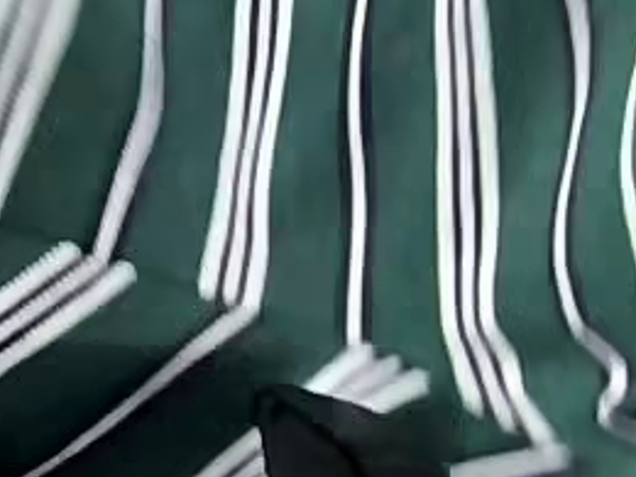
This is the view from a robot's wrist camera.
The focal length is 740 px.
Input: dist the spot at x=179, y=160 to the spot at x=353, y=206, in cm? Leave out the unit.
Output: 3.0
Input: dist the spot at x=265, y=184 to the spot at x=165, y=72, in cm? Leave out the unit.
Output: 2.3
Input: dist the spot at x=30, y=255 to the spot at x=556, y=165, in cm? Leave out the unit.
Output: 9.4
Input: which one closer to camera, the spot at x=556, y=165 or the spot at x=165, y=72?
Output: spot at x=165, y=72
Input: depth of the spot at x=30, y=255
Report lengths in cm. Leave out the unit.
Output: 9.8
